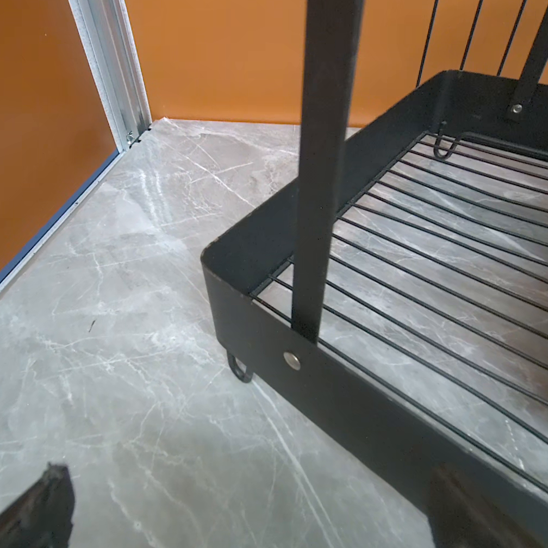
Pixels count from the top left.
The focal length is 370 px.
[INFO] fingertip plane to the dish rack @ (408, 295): 13.6 centimetres
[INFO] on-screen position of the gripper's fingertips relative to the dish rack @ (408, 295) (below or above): below
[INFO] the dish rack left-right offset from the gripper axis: right: 10.0 centimetres
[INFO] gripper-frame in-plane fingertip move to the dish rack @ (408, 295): right: 10.0 centimetres, down: 2.4 centimetres
